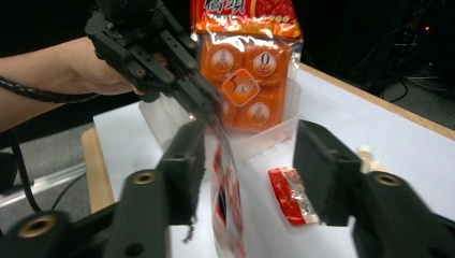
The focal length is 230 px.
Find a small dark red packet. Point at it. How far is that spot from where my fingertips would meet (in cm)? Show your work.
Where the fingertips would meet: pixel (245, 142), depth ≈ 11.2 cm
Small dark red packet: pixel (287, 182), depth ≈ 31.8 cm
Ahead = object depth - fingertip depth = 31.8 - 11.2 = 20.6 cm
Right of the fingertips ≈ 7.3 cm
Down from the fingertips ≈ 6.6 cm
Total distance = √(ahead² + right² + down²) = √(20.6² + 7.3² + 6.6²) = 22.8 cm
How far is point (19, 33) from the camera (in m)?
0.912
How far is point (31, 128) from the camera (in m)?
1.230
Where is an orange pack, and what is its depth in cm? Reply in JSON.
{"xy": [250, 42], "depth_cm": 37.1}
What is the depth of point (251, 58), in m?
0.373
